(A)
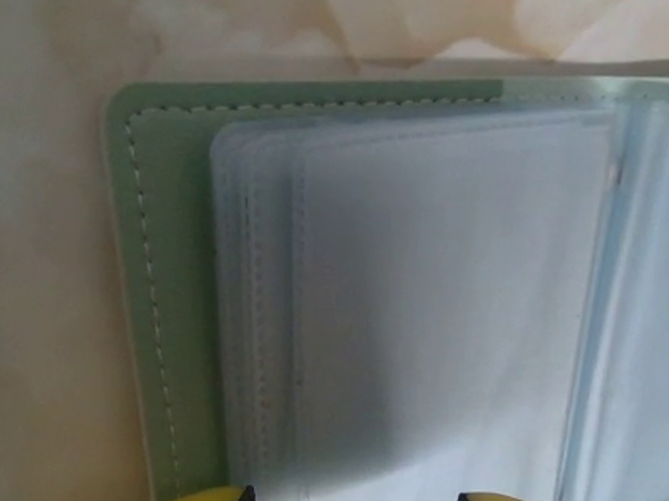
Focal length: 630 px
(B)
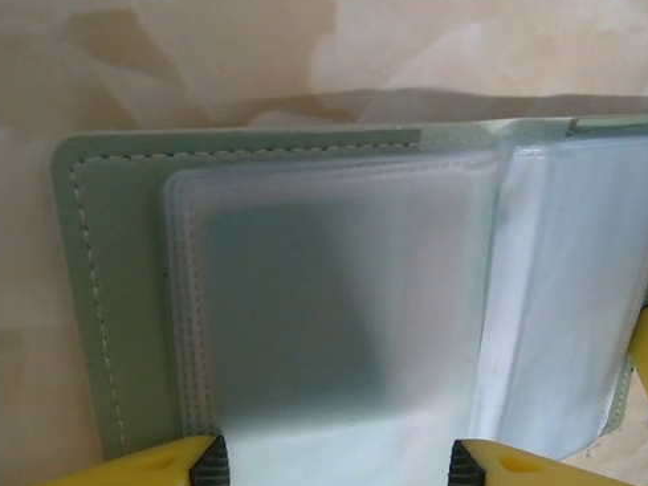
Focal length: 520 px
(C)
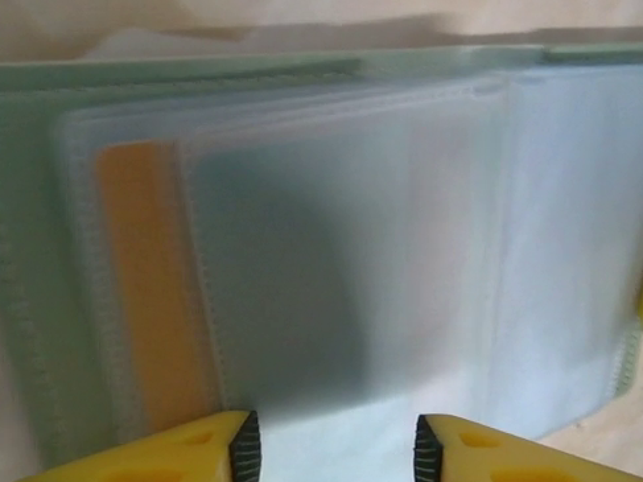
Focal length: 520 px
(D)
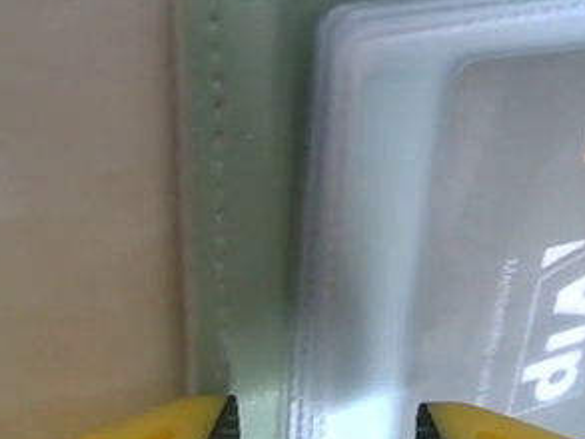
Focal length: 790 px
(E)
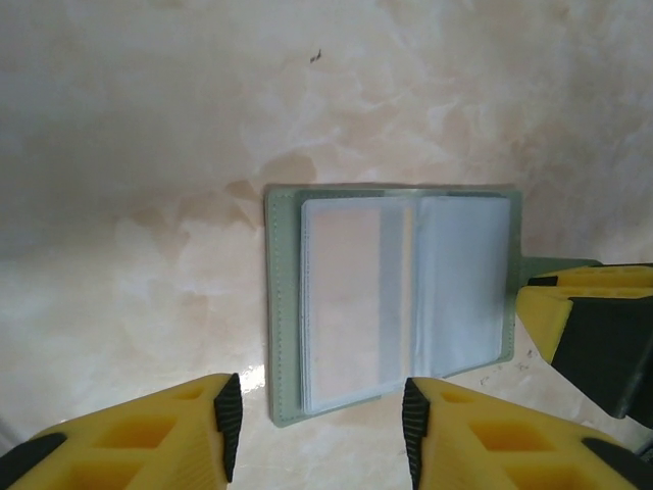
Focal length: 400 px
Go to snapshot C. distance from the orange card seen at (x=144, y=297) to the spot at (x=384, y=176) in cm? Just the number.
4.5

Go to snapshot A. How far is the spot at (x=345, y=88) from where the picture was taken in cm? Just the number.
8.9

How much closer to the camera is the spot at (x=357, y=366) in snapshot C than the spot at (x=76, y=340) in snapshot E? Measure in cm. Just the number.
3.6

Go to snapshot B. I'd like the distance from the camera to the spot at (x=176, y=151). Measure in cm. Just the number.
7.9

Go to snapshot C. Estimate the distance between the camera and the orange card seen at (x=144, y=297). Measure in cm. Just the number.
8.1

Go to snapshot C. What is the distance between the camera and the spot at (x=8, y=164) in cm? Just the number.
7.1

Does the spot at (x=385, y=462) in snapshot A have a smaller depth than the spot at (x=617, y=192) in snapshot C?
Yes

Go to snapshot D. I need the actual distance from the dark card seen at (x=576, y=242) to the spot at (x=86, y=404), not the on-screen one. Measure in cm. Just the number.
6.6

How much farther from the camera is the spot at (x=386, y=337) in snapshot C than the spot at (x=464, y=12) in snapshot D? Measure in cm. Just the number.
2.2

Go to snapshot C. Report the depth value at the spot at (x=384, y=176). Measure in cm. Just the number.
9.1

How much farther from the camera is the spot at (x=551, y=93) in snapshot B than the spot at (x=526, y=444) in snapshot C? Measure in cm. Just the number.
4.0

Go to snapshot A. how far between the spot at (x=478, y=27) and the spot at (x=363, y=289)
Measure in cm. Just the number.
4.3

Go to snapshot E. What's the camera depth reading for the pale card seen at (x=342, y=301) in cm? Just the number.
18.2

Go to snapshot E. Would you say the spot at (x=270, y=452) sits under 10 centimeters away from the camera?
No

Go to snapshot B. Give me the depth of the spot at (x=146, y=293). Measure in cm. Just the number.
8.3

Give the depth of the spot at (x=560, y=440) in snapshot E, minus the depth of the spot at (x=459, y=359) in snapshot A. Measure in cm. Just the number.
-4.0

